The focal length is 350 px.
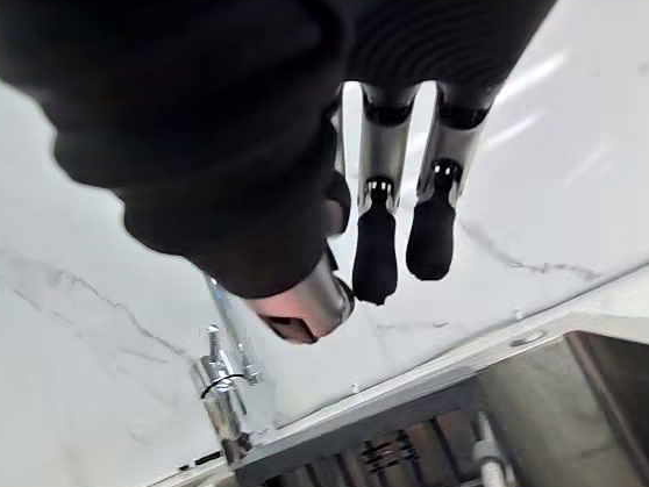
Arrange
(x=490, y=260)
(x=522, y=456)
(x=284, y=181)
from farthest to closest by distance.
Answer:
(x=490, y=260) → (x=522, y=456) → (x=284, y=181)

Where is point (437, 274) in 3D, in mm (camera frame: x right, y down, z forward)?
(47, 13, 143)

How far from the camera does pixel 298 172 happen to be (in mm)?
63

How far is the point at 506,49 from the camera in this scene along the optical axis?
0.073 metres

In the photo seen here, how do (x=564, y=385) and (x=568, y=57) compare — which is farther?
(x=568, y=57)

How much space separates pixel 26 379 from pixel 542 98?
838 millimetres

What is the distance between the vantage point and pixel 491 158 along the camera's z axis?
0.449m

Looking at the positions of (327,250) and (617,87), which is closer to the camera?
(327,250)

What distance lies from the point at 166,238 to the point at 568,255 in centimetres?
45.1

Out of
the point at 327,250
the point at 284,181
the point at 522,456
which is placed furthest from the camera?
the point at 522,456

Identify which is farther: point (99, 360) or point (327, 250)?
point (99, 360)

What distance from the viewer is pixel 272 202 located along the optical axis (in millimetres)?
63

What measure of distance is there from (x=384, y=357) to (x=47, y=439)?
0.536 m

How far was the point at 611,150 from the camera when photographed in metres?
0.409

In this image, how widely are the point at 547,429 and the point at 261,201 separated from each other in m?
0.257

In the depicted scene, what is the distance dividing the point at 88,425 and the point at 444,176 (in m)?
0.630

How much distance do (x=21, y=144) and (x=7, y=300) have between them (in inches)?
9.32

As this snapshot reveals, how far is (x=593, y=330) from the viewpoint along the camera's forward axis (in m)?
0.217

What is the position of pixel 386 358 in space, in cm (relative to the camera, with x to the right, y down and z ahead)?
(7.6, 14.2, 42.4)

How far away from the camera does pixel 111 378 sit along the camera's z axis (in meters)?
0.509

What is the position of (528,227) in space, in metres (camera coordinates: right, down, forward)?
(0.244, -0.019, 0.415)

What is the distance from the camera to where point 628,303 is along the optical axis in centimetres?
34.9

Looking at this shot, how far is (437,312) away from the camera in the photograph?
42.0 centimetres
